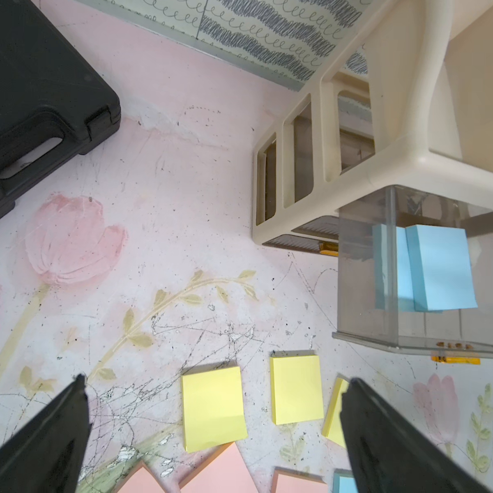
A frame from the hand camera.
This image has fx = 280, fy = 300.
Is the target, the yellow paper scrap at (330,423), left or right of where the fingers are? Answer in JSON.
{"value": "right"}

Fingertips to the yellow sticky note at (215,425): how far (millimeters)? Answer in JSON.
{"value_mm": 288}

Does the TCP fall short of the yellow paper scrap at (330,423) after 100 millimeters along its heading? Answer in JSON.
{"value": true}

I'm the arm. In my wrist camera, how far is the yellow paper scrap at (330,423) above or below where I'm pointing (millimeters)? Answer in JSON. Use signs: + is up.
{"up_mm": -300}

